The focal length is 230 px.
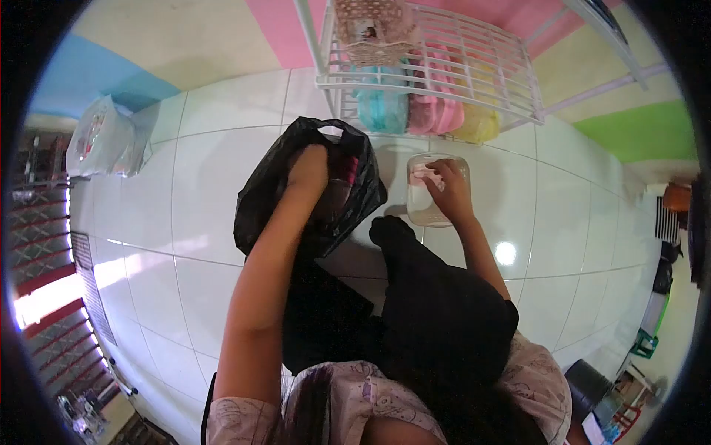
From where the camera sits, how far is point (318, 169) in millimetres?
361

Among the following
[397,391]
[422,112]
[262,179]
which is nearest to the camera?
[397,391]

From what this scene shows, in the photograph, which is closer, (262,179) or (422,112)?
(262,179)

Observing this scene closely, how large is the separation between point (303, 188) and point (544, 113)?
0.459 metres

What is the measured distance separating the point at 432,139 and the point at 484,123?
17.1 cm

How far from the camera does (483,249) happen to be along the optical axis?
0.381 metres

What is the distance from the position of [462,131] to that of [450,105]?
0.414ft

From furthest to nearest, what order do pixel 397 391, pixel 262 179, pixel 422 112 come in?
pixel 422 112, pixel 262 179, pixel 397 391

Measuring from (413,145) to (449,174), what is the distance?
7.69 inches

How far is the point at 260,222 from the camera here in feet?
1.035

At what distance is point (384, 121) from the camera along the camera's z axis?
42.5 centimetres

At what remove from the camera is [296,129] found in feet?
0.998

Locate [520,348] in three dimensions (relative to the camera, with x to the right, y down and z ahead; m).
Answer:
(0.189, 0.136, 0.185)

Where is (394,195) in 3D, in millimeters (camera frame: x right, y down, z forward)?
(95, -88, 569)

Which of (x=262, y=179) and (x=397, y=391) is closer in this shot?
(x=397, y=391)

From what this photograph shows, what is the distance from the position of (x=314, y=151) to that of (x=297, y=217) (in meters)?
0.118

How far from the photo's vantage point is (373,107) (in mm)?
406

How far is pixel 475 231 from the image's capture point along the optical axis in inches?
15.33

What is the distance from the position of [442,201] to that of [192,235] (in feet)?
2.402

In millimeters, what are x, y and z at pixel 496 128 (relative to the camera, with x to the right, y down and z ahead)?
(317, -232, 411)

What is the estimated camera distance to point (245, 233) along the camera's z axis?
0.300 m

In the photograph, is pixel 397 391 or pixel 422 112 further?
pixel 422 112

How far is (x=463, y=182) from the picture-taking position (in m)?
0.404
